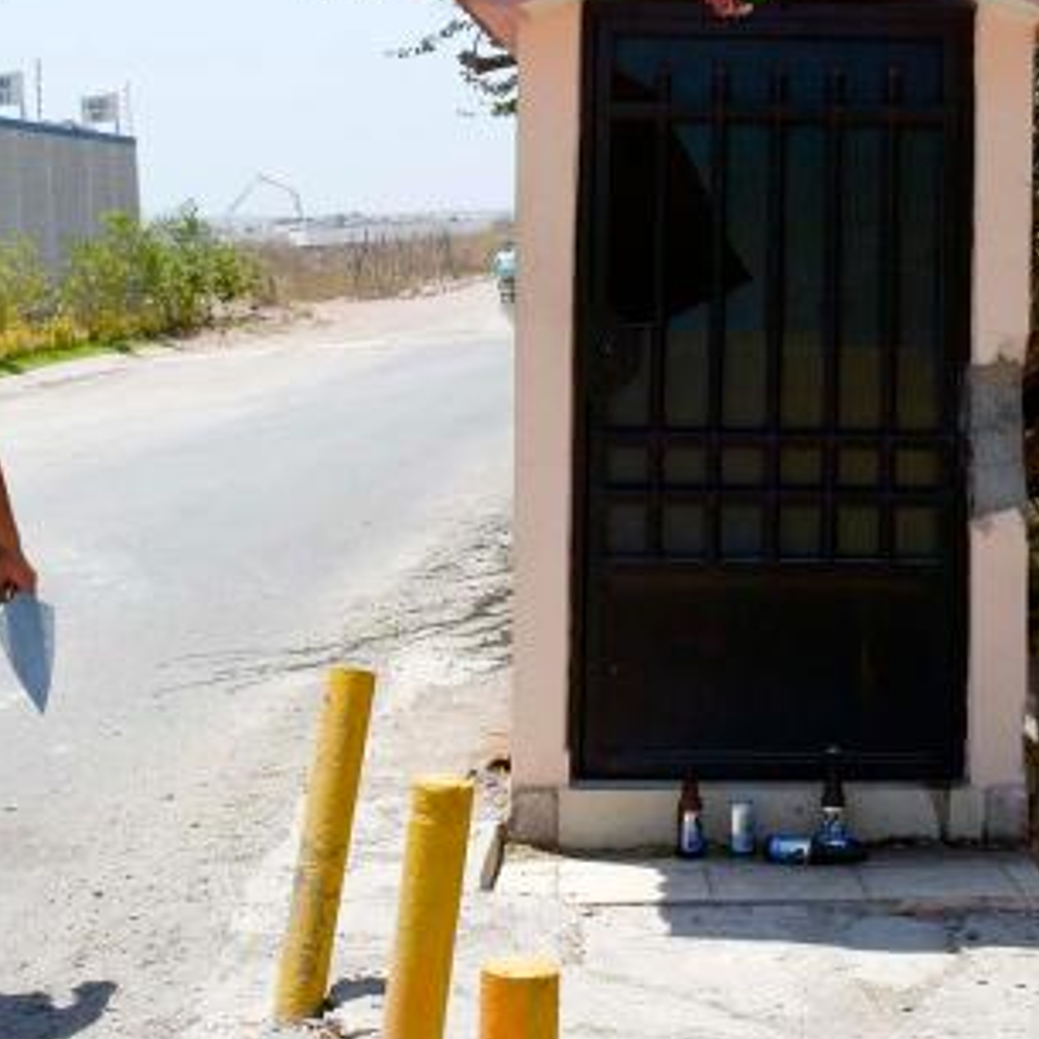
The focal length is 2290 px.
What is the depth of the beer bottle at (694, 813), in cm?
616.0
